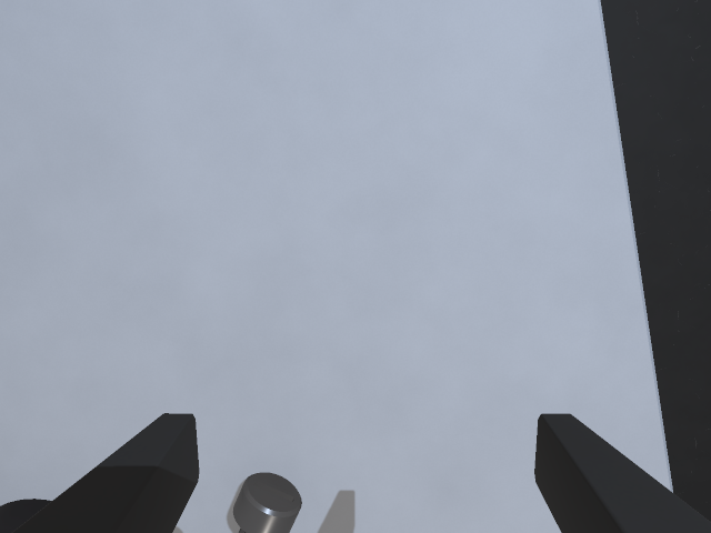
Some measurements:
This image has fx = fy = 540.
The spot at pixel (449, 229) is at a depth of 0.25 m.
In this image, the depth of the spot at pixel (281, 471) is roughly 0.28 m.
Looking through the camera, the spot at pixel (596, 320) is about 0.25 m away.
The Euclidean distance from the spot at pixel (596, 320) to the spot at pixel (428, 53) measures 0.14 m.
